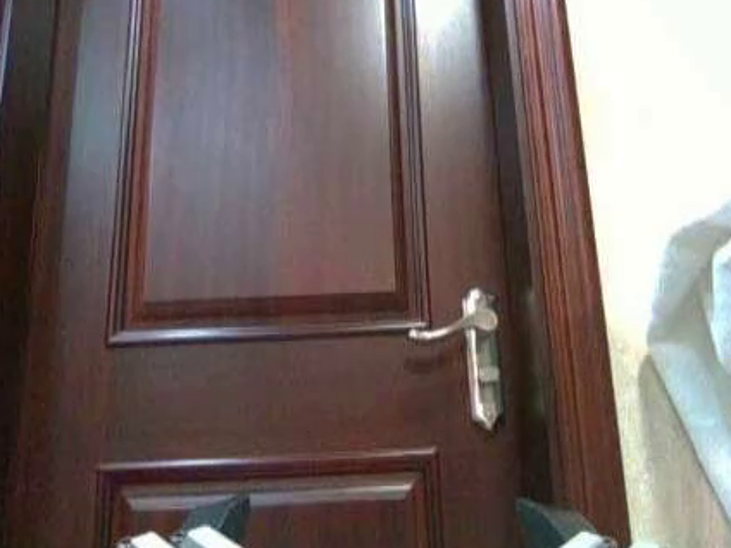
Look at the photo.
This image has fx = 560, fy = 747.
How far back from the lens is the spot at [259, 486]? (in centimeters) It's 71.4 cm away.
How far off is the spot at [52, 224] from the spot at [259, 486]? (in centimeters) Looks like 41.4 cm.
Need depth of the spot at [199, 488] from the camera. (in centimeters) Roughly 71.3 cm from the viewpoint.
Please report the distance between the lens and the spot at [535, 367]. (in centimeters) 69.6 cm from the camera.
